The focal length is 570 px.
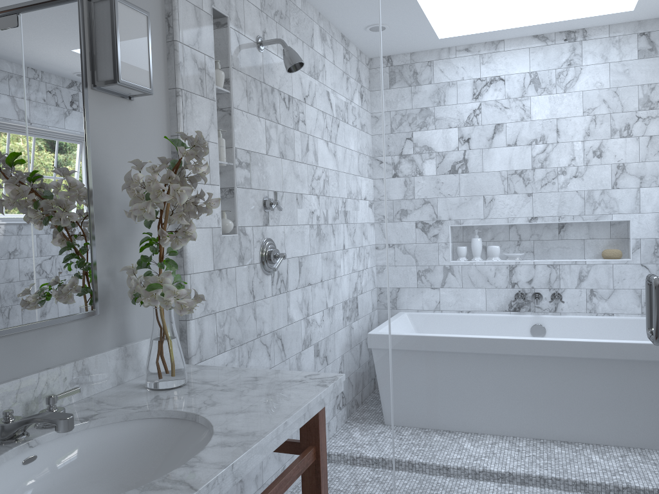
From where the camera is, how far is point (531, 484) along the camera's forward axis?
3.87 m

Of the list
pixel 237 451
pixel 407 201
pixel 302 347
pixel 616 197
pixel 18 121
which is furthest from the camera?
pixel 407 201

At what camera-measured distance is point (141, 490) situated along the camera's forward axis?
3.28ft

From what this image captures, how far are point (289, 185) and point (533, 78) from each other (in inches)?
115

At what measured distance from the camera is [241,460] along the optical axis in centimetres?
114

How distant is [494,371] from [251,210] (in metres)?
2.51

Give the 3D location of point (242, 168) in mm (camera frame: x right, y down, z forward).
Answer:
(-815, -737, 5333)

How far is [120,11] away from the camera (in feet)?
5.36

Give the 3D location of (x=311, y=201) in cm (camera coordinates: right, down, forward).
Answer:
(-17, -45, 556)

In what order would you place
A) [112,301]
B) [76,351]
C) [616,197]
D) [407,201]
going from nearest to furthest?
[76,351] → [112,301] → [616,197] → [407,201]

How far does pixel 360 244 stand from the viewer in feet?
19.5

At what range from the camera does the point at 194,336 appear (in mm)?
2033

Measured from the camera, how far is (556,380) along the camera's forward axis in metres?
4.40

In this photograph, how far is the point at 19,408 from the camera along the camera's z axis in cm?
137

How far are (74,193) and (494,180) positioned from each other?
5.01 meters

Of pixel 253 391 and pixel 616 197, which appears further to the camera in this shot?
pixel 616 197

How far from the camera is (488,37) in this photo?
20.9 feet

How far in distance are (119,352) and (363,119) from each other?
17.3 ft

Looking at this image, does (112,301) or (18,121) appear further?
(112,301)

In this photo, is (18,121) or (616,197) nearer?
(18,121)

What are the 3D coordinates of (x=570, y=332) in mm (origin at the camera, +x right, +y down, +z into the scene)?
(2161, 770, 5118)

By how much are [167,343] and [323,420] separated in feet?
1.64

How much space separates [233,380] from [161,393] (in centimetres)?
21
